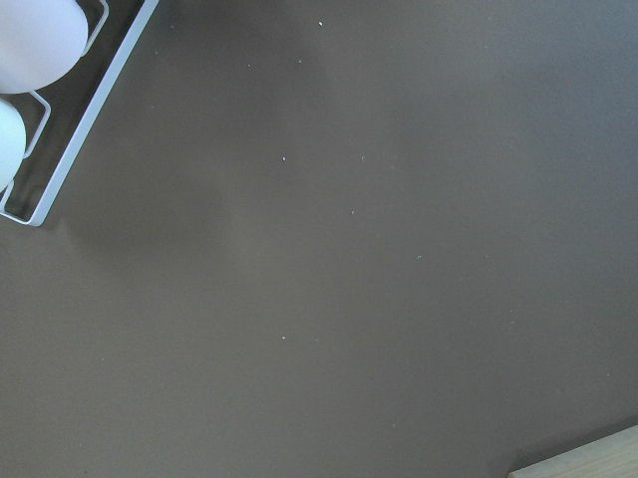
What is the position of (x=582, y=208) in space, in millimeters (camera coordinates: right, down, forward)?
(200, -25, 353)

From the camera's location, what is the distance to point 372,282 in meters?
0.344

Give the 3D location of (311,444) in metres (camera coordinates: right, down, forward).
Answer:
(-0.006, 0.146, 0.334)

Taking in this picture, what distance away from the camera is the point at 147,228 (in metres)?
0.343

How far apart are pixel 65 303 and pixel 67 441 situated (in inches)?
3.88

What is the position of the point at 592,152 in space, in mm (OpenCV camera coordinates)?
(210, -69, 356)

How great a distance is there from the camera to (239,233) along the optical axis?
34.4 centimetres

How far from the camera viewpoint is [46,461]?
12.91 inches

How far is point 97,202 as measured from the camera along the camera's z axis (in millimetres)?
343

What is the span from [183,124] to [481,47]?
0.237 metres

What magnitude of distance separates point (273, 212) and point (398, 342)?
0.133m

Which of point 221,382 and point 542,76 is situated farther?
point 542,76

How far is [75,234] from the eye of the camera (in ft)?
1.118

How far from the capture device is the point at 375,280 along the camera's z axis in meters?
0.344

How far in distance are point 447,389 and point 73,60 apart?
1.069ft

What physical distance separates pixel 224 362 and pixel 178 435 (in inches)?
2.38

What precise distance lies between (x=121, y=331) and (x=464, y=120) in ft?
0.984

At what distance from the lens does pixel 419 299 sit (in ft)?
1.129

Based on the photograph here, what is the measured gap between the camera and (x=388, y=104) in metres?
0.355
